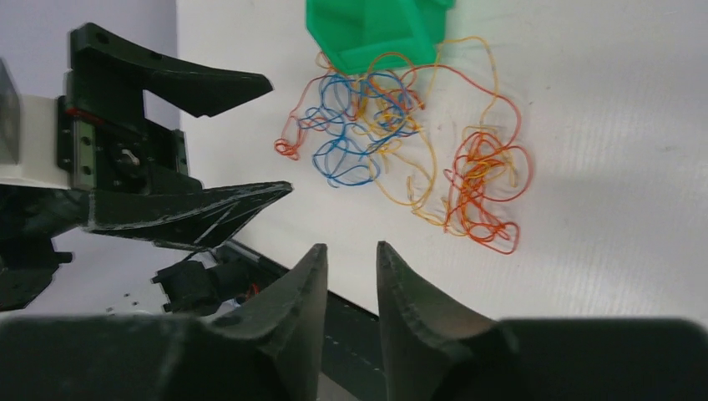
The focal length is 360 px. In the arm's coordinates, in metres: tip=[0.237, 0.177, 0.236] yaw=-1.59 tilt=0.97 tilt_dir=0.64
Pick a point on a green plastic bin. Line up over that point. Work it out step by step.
Green plastic bin: at (360, 29)
Spot straight below the gripper: (519, 186)
Gap right in the picture ≈ -0.175 m
Gap up in the picture ≈ 0.162 m
Picture right, in the arm's axes = (cos(yaw), sin(yaw)) = (cos(-1.59), sin(-1.59)) = (-0.019, -1.000)
Picture up, in the arm's axes = (-sin(yaw), cos(yaw)) = (1.000, -0.019)
Move = gap right × picture right + gap up × picture up = -0.175 × (-0.019, -1.000) + 0.162 × (1.000, -0.019) = (0.165, 0.172) m
Target = tip + move = (0.237, 0.177) + (0.165, 0.172) = (0.402, 0.349) m
Distance to move = √(0.165² + 0.172²) = 0.238 m
Lined up before moving (within 0.02 m)? 0.238 ≥ 0.02, so no
